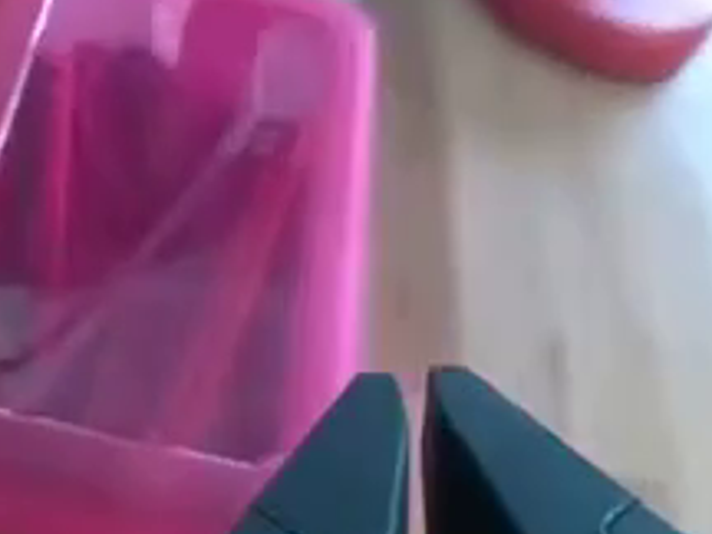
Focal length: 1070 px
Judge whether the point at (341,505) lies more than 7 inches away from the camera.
No
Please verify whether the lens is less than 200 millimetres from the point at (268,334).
No
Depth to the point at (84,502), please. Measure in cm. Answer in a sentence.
From where the picture was taken, the point at (84,502) is about 25.7 centimetres away.
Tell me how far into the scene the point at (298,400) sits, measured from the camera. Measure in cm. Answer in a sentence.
Relative to the camera, the point at (298,400) sits at a depth of 29.1 centimetres.
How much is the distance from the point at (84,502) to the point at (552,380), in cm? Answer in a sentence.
The direct distance between the point at (84,502) and the point at (552,380) works out to 19.9 centimetres.
